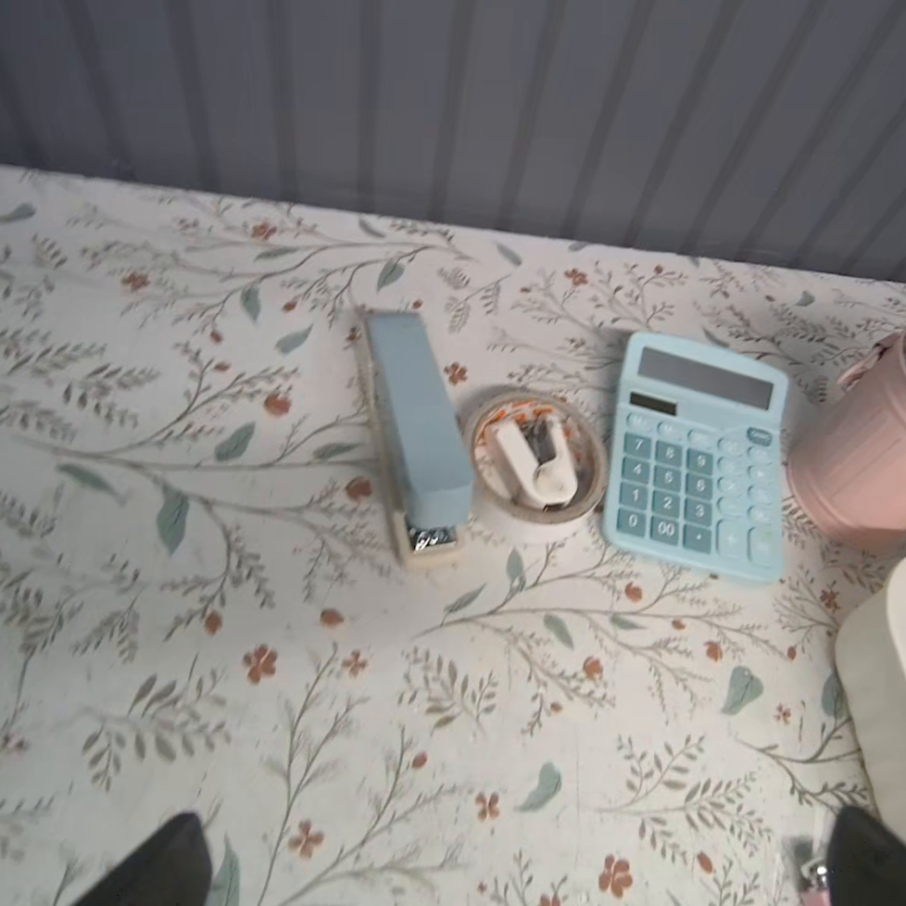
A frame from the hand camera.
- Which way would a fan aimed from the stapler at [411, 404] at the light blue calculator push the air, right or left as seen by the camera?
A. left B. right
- B
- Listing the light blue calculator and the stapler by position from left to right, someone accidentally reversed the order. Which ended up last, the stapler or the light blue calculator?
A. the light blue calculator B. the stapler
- B
